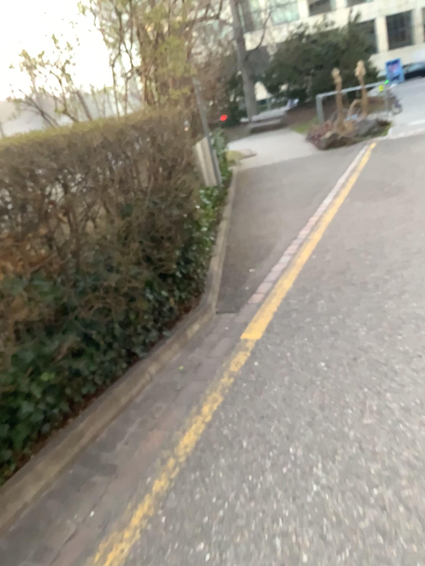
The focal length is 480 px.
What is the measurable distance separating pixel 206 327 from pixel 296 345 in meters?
0.75

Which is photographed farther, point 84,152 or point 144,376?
point 144,376

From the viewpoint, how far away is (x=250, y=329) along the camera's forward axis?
3.23m

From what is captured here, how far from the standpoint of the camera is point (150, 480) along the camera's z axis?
2070 millimetres

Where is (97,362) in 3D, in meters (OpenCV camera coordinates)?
(-0.62, 0.46, 2.59)

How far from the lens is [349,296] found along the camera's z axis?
3.36 metres

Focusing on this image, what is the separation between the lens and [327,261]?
416 centimetres

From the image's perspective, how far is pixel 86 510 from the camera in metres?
1.98

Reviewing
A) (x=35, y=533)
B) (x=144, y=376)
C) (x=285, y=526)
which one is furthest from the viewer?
(x=144, y=376)

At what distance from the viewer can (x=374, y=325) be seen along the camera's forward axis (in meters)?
2.88

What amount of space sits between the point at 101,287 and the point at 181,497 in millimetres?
1182

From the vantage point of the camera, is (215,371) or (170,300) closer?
(215,371)

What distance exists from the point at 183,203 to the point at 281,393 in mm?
1598

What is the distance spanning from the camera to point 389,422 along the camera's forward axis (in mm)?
2035

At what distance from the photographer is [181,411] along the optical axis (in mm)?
2508

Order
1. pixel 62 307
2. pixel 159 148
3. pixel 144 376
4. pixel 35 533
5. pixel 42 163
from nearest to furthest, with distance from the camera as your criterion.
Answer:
pixel 35 533 < pixel 42 163 < pixel 62 307 < pixel 144 376 < pixel 159 148

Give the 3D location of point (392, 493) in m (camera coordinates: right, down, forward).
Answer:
(0.64, 0.77, 1.70)

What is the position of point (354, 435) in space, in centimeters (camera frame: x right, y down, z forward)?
(60, 67, 202)

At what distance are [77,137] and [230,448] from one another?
1.65m

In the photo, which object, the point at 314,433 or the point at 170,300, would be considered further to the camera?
the point at 170,300

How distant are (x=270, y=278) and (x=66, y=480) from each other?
7.86ft

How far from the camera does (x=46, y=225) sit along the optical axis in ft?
7.19

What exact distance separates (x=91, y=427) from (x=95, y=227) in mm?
1002
